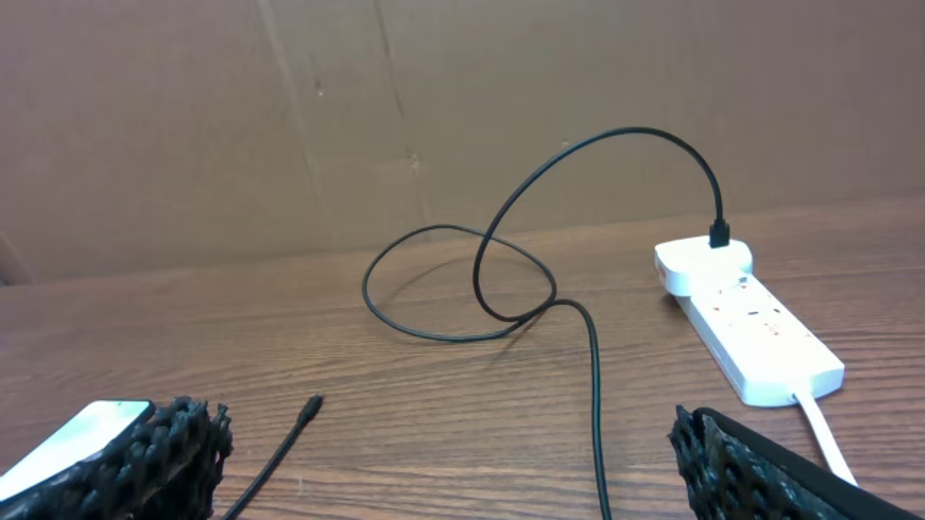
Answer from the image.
How far forward along the gripper's pointing direction does the white power strip located at (782, 369) sit relative to the gripper's fingertips?
around 17.4 cm

For alignment with the white power strip located at (782, 369), is a rightward move of the end effector required? (yes/no)
yes

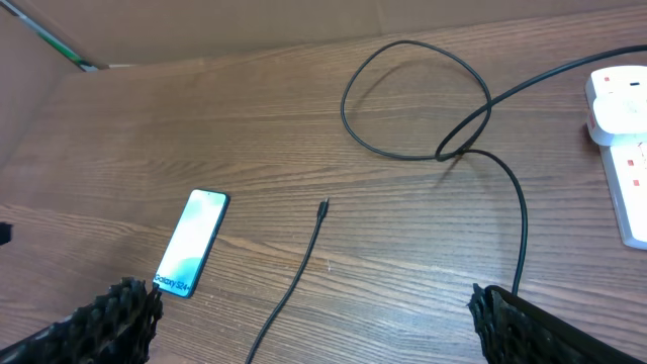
How far forward along the gripper's pointing direction does the phone located at (183, 262) sit relative to the gripper's fingertips?
around 30.9 cm

For alignment with the white power strip located at (617, 85), is a rightward move of the end effector required? (yes/no)
yes

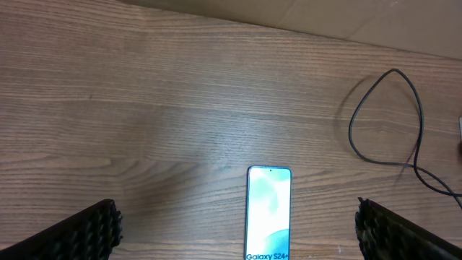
How far forward along the gripper's pointing direction does the phone located at (270, 179) sit relative to the gripper's fingertips?
around 24.6 cm

For alignment with the phone located at (270, 179), is a rightward move of the end effector required? (yes/no)
yes

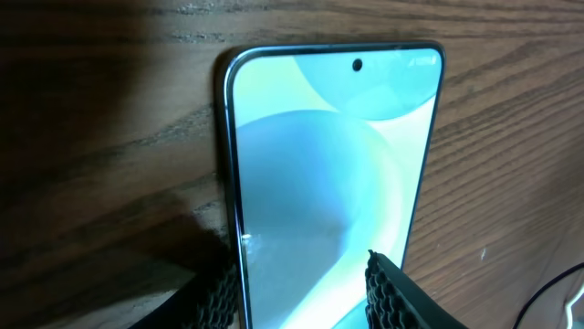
How far forward along the gripper's pointing direction does the phone located at (327, 105) sit relative to the gripper's fingertips?
around 0.9 cm

For alignment with the phone located at (327, 105), is a rightward move of the end effector required? (yes/no)
yes

